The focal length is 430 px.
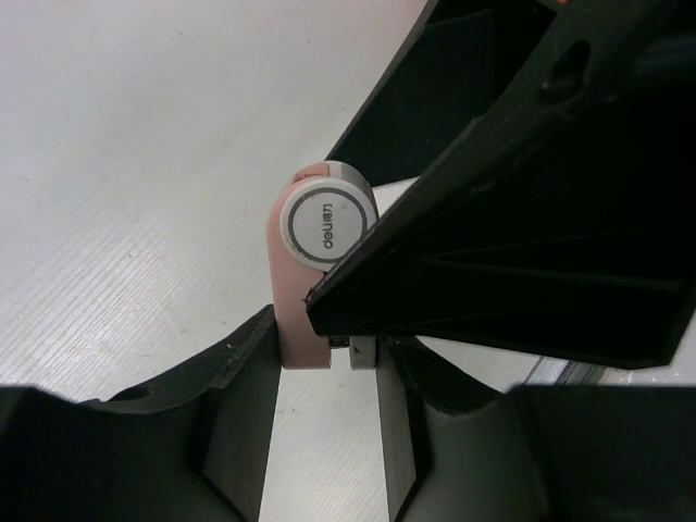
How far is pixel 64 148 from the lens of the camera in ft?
0.900

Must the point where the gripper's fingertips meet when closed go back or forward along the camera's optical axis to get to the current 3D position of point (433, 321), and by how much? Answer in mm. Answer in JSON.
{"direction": "back", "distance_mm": 47}

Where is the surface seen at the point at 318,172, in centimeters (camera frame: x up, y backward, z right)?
(2.4, -10.9, -0.7)

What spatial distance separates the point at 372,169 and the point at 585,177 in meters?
0.091

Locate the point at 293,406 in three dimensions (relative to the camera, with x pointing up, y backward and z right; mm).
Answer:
(-91, -281, -33)

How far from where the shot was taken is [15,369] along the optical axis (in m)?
0.253

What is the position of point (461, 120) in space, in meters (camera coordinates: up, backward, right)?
(0.050, -0.145, 0.040)

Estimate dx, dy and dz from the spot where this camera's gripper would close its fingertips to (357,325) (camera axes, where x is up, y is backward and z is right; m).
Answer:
(0.003, 0.044, 0.009)

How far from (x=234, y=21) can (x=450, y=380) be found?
318 millimetres

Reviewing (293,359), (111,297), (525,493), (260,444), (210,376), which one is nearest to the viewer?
(525,493)

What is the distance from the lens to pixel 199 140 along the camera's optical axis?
29.2 centimetres

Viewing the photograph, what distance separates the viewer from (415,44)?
0.130 meters

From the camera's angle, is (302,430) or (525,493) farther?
(302,430)

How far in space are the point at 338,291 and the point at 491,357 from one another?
24.7cm

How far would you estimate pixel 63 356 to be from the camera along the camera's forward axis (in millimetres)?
258

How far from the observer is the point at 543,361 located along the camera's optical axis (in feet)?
1.048

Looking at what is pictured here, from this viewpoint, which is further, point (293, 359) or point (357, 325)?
point (293, 359)

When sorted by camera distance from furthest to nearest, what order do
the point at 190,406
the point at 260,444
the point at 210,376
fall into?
the point at 260,444, the point at 210,376, the point at 190,406

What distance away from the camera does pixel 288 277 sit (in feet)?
0.393

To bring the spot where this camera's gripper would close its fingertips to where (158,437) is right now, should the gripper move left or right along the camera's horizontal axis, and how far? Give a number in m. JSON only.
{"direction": "left", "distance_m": 0.017}

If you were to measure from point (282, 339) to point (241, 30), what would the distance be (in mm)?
270

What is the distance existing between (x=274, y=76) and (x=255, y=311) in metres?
0.170

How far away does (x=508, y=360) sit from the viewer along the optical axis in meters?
0.314

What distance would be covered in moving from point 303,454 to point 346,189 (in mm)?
224

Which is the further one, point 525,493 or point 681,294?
point 681,294

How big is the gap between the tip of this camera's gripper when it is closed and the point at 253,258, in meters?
0.151

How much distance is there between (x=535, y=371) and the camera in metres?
0.317
